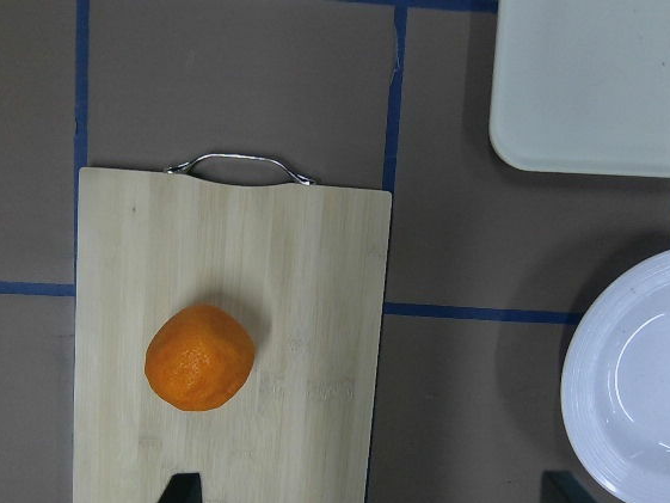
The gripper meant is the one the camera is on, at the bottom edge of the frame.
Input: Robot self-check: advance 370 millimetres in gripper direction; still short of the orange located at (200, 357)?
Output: No.
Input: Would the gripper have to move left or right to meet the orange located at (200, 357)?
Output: The answer is left.
